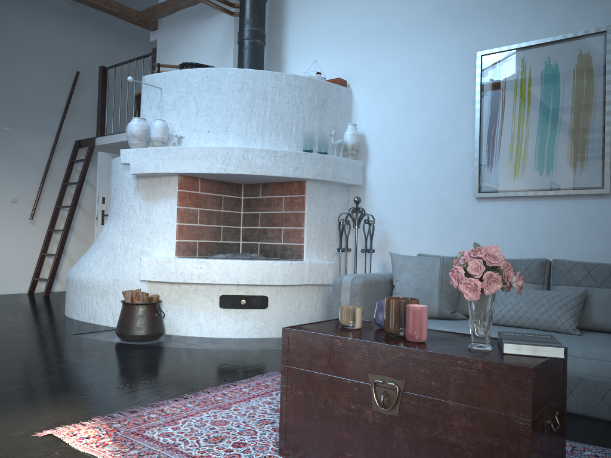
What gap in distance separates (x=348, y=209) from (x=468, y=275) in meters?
3.30

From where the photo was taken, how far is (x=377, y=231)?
4.86m

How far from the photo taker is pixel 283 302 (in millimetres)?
4581

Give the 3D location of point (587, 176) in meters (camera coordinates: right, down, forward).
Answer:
(2.01, -0.38, 3.77)

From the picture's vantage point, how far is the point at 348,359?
1848 millimetres

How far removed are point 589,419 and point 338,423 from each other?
4.84 feet

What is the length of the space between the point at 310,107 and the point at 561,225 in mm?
2288

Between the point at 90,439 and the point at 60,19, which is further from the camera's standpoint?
the point at 60,19

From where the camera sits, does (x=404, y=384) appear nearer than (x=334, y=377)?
Yes

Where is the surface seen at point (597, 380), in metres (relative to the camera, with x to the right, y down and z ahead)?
(1.43, 0.74, 2.58)

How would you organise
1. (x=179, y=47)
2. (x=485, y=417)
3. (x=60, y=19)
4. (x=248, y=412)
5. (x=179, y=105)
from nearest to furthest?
(x=485, y=417), (x=248, y=412), (x=179, y=105), (x=179, y=47), (x=60, y=19)

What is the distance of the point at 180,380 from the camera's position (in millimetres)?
3052

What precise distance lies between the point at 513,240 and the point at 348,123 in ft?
6.22

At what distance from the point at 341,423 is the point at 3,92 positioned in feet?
23.5

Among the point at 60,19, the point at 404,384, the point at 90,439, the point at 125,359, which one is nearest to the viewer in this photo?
the point at 404,384

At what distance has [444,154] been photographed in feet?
14.7

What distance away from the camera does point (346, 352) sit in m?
1.85

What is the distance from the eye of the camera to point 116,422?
7.61 feet

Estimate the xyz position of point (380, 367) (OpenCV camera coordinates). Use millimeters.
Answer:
(250, 464, 1769)

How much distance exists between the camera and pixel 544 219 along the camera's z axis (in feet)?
13.0

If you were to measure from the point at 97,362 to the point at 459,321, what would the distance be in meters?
2.36

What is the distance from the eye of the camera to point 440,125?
14.8ft
